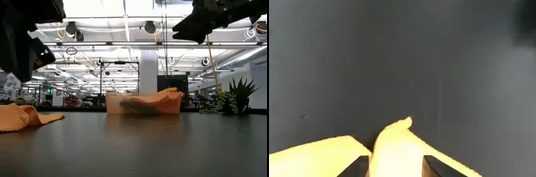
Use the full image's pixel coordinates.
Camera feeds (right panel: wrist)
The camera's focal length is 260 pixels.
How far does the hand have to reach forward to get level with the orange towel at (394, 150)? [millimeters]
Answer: About 54mm along the axis.
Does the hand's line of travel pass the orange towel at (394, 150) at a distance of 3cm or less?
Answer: Yes
